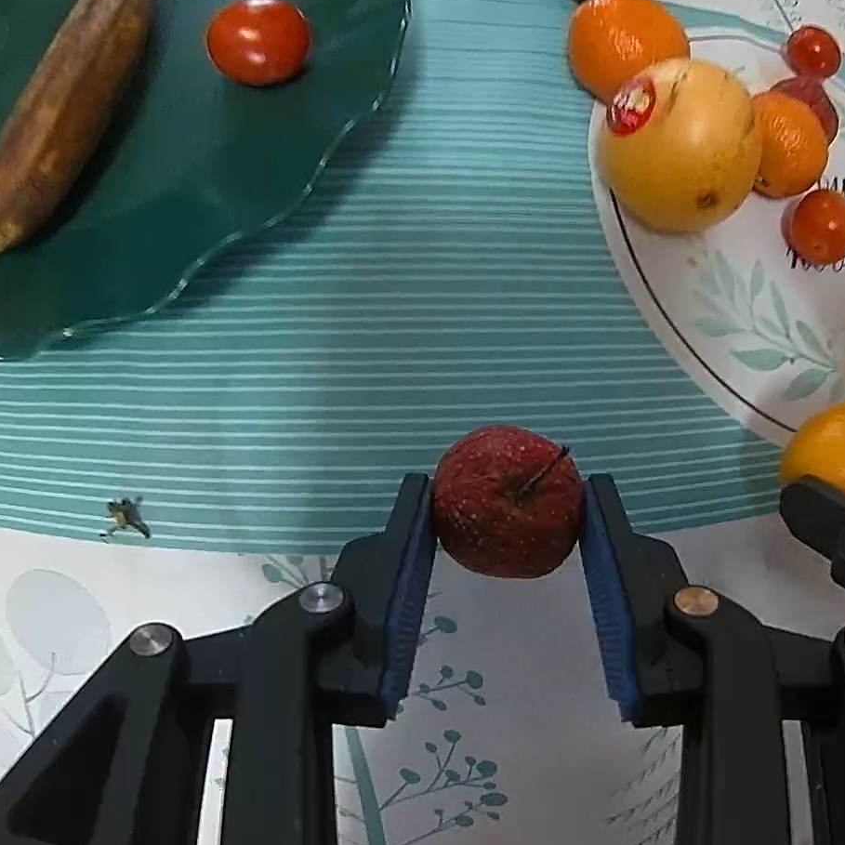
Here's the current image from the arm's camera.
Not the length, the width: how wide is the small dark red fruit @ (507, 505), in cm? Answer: Approx. 2.9 cm
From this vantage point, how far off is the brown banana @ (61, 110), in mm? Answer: Approx. 128 mm
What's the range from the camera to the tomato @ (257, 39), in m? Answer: Approx. 0.156 m
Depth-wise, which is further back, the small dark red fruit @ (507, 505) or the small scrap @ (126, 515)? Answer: The small scrap
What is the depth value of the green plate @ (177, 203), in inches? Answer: Approx. 6.1 in
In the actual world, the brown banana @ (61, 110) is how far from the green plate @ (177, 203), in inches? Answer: Approx. 2.1 in
